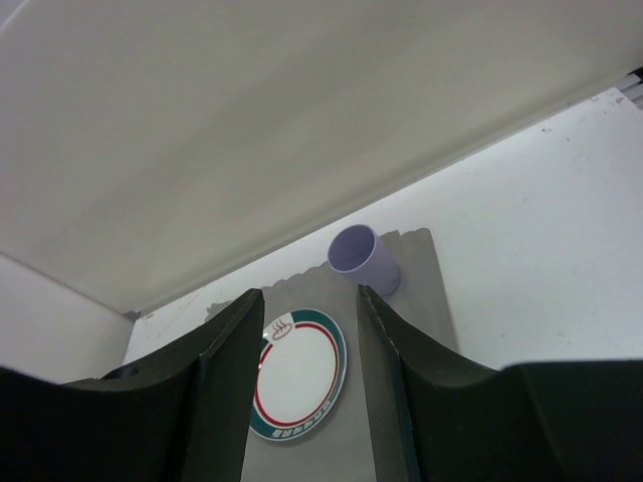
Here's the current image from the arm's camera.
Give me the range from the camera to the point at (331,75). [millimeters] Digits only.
573
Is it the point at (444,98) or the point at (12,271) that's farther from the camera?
point at (12,271)
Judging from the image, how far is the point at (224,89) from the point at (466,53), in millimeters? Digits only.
351
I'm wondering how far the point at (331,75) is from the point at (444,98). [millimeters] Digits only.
181
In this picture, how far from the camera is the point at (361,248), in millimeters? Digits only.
591
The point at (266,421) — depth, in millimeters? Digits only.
588
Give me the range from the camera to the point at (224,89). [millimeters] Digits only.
582
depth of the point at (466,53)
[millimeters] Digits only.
557
